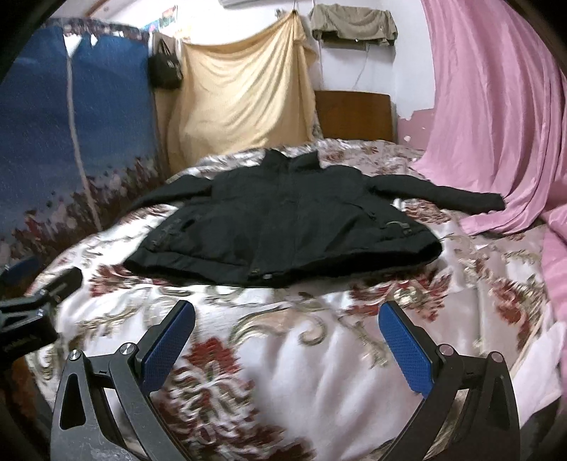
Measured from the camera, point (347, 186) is 53.5 centimetres away.
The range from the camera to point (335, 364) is 13.9 centimetres.
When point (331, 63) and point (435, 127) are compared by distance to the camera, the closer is point (435, 127).
